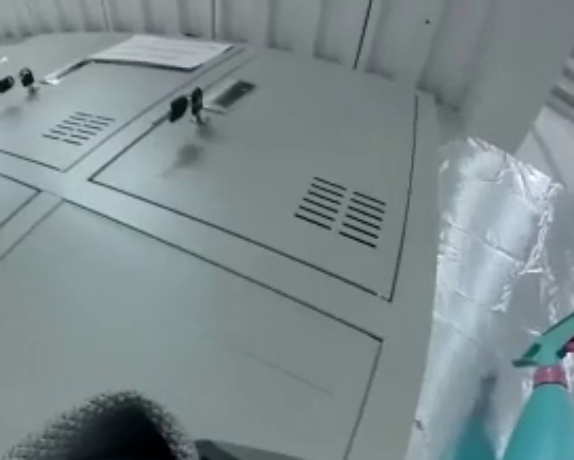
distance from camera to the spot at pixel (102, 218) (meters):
0.220
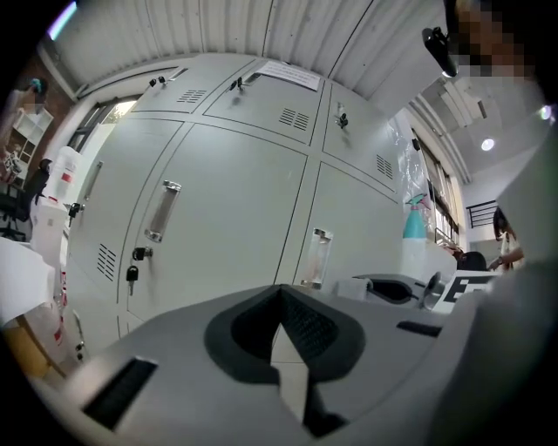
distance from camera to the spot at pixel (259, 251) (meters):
0.208
